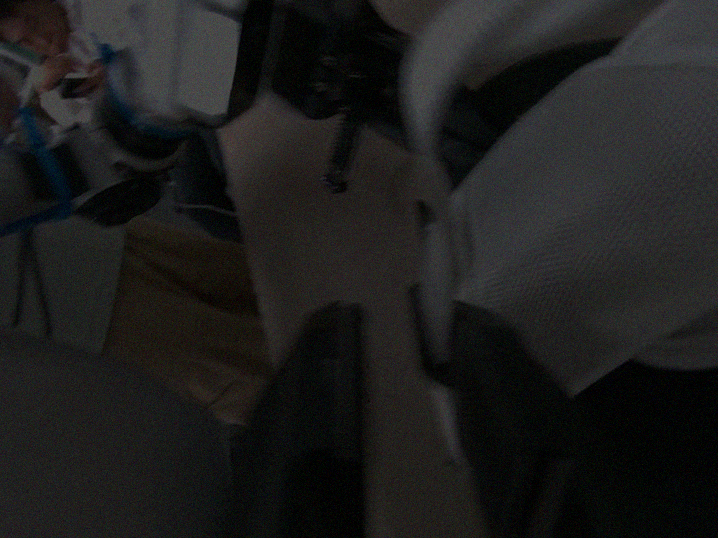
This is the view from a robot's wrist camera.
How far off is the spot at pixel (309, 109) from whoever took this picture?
~18.0 centimetres

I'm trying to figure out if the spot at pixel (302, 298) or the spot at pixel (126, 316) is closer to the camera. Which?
the spot at pixel (302, 298)

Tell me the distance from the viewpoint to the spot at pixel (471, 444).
~7.5 centimetres

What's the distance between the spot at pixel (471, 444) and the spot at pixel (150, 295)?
~69.1 centimetres

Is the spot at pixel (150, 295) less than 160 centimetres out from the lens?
yep

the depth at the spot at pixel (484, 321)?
~8.1 centimetres

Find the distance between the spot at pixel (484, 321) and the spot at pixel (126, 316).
~66.7 centimetres

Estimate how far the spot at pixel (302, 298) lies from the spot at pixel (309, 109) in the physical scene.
~13.0 centimetres

